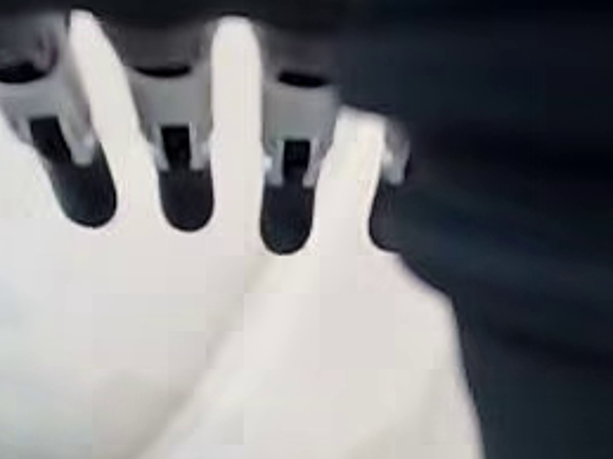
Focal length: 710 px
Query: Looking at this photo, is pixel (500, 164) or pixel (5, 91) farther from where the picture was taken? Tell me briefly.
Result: In this photo, of pixel (500, 164) and pixel (5, 91), the more distant one is pixel (5, 91).
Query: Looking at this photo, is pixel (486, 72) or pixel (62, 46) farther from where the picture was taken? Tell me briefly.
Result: In this photo, of pixel (486, 72) and pixel (62, 46), the more distant one is pixel (62, 46).
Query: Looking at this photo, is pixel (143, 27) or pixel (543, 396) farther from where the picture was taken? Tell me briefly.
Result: In this photo, of pixel (143, 27) and pixel (543, 396), the more distant one is pixel (143, 27).
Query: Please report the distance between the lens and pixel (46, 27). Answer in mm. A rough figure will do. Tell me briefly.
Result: Pixel (46, 27) has a depth from the camera of 98 millimeters.
